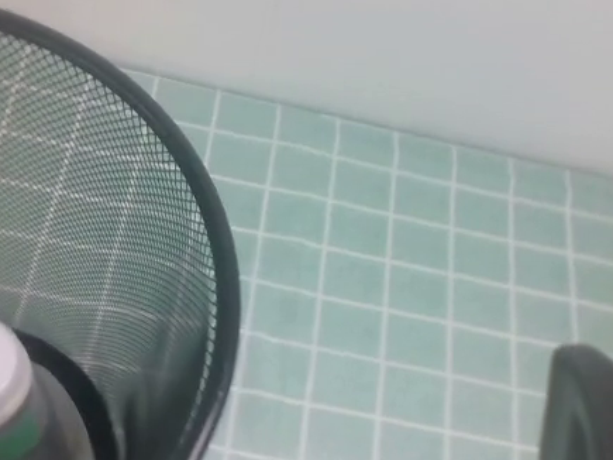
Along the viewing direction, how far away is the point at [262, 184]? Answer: Maybe 61.5 centimeters.
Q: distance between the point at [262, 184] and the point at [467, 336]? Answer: 17.9 centimeters or so.
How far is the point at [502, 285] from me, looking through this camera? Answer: 60.9 centimeters, roughly.
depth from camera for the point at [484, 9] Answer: 52.5 centimeters or so.
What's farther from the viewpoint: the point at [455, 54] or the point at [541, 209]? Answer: That's the point at [541, 209].
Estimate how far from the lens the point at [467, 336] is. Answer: The depth is 58.2 centimeters.
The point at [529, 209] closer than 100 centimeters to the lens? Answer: Yes
